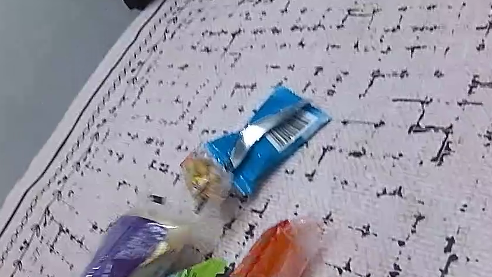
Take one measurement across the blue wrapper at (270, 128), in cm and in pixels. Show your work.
Real size ≈ 5.8 cm
Edge pixels: (227, 170), (302, 98)
Size in the image = sqrt((302 - 227)^2 + (170 - 98)^2) = 104 px
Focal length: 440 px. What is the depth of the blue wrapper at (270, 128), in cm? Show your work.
Distance from the camera = focal length * real size / size in the image = 440 * 5.8 / 104 = 24.5 cm
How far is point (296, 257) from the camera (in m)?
0.177
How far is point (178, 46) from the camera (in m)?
0.388
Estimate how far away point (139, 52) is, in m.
0.446
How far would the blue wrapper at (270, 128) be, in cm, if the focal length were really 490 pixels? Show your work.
Distance from the camera = focal length * real size / size in the image = 490 * 5.8 / 104 = 27.3 cm
